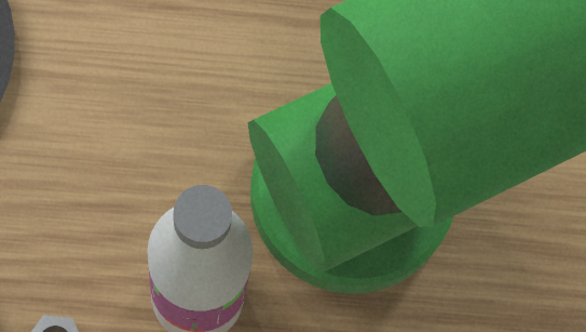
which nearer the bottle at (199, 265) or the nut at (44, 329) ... bottle
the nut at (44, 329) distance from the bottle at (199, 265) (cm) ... 19
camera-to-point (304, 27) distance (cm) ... 107
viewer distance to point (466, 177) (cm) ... 63
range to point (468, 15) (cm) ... 62
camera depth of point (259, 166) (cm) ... 98
